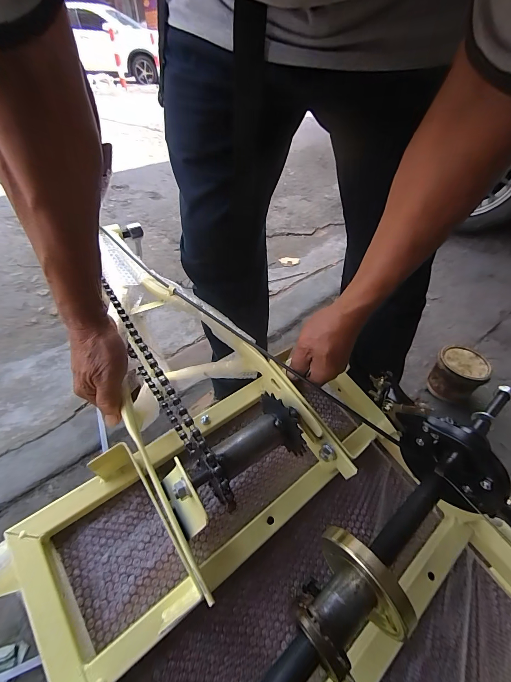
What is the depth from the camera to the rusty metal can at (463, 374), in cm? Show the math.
Edge pixels: (428, 375), (491, 375)
True size across the view ≈ 17.2 cm
Size in the image = 491 − 428 = 63 px
Focal length ≈ 300 px
Depth = focal length × true size ÷ size in the image = 300 × 17.2 ÷ 63 = 81.9 cm
